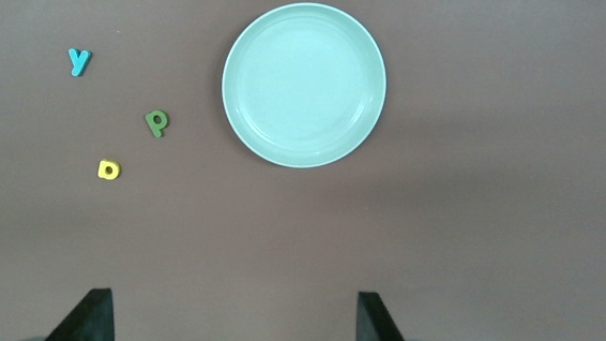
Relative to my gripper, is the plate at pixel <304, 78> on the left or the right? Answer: Right.
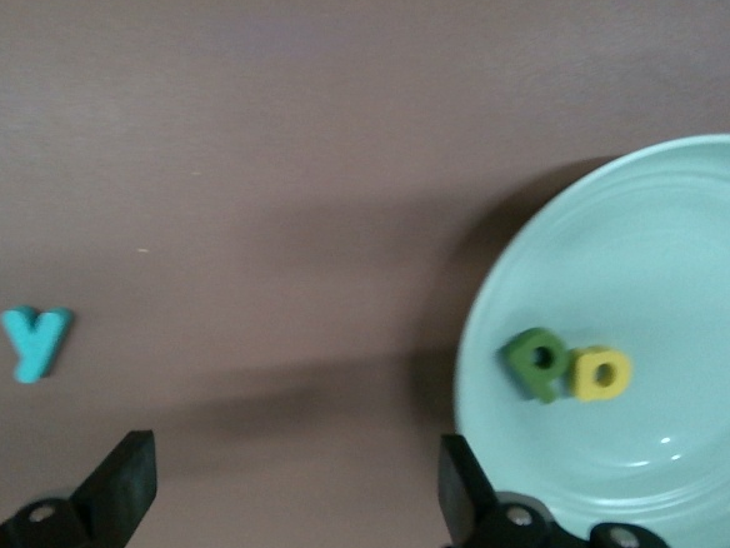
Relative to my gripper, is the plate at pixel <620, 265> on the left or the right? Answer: Right.
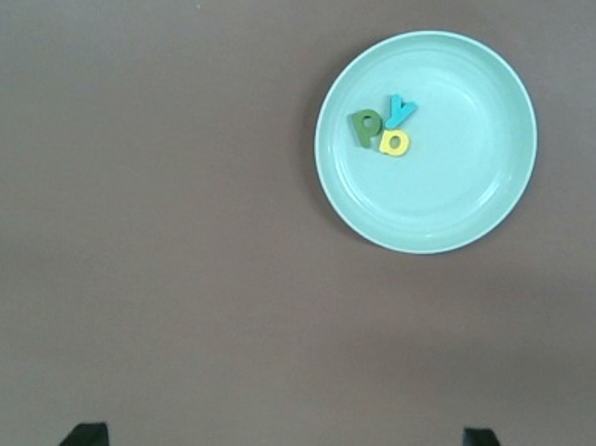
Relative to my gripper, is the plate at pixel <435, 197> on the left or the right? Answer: Right.
